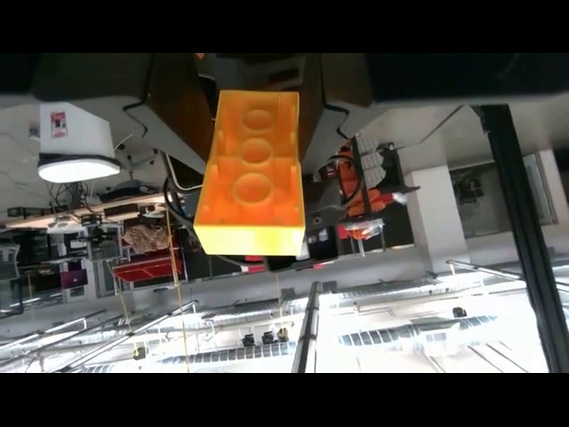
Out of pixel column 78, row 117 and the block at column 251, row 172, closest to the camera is the block at column 251, row 172.
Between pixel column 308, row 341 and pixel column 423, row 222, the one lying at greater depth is pixel column 423, row 222.
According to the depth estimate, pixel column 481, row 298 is 3.90 m from the camera.
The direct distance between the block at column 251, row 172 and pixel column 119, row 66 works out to 0.05 m.
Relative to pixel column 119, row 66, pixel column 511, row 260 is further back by 4.84 m.
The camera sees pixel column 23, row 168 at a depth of 3.10 m.
